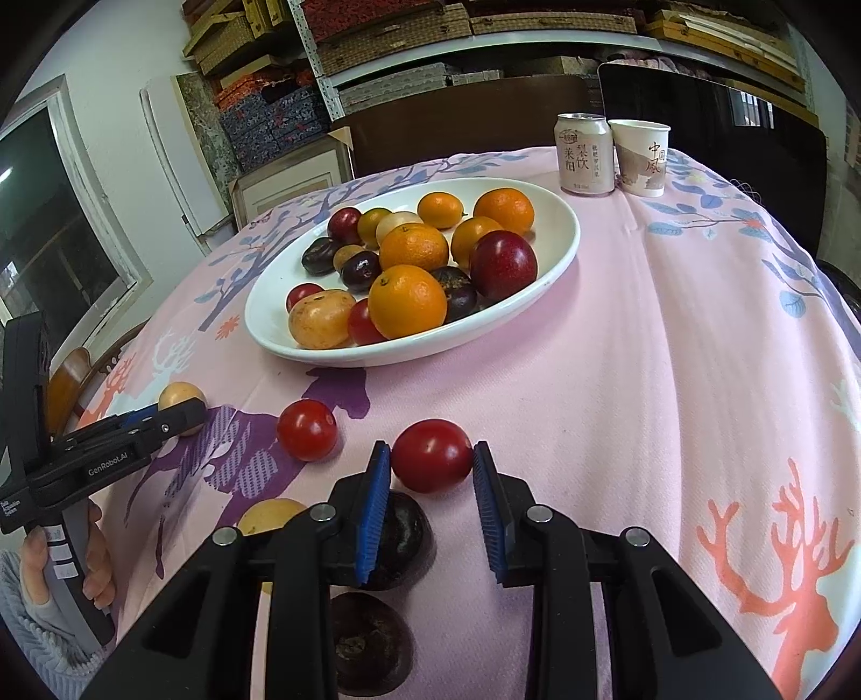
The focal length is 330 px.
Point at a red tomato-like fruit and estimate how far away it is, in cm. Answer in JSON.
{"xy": [432, 456], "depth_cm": 11.3}
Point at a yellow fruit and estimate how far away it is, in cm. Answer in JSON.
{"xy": [269, 516], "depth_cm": 10.8}
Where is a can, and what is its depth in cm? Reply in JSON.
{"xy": [584, 154], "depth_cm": 26.1}
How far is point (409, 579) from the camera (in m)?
0.11
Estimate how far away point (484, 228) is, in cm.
19.9
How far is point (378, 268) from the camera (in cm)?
22.6
